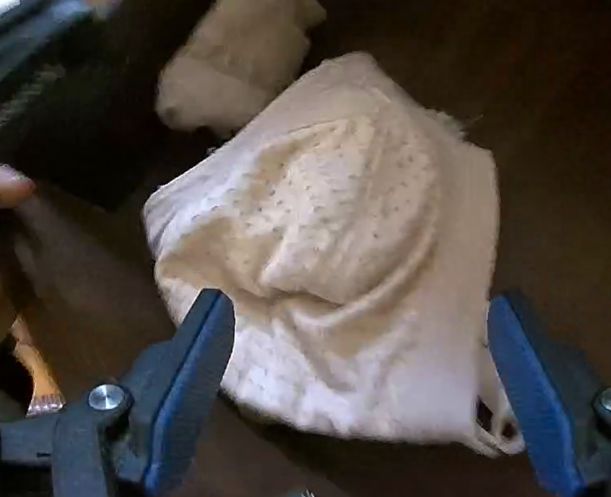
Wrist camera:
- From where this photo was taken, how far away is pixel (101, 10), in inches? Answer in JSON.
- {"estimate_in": 6.9}
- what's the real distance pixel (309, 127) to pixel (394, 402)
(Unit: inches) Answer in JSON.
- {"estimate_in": 3.8}
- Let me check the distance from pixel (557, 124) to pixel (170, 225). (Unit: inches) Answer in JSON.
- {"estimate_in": 6.0}
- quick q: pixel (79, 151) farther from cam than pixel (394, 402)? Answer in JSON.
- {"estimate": true}
